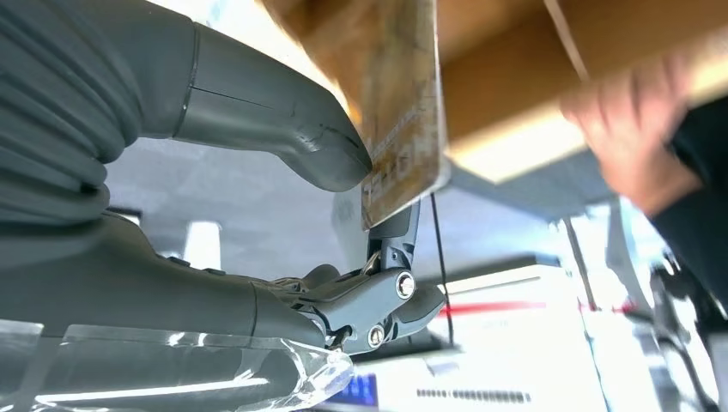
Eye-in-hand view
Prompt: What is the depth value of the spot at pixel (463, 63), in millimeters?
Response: roughly 211 millimeters

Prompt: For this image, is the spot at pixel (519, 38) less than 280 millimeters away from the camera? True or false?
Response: true

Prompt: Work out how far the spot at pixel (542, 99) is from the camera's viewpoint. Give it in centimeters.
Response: roughly 17.9 centimeters

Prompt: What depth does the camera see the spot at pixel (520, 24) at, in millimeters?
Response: roughly 192 millimeters

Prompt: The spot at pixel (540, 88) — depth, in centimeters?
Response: roughly 18.0 centimeters

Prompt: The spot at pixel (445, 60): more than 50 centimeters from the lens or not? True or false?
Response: false

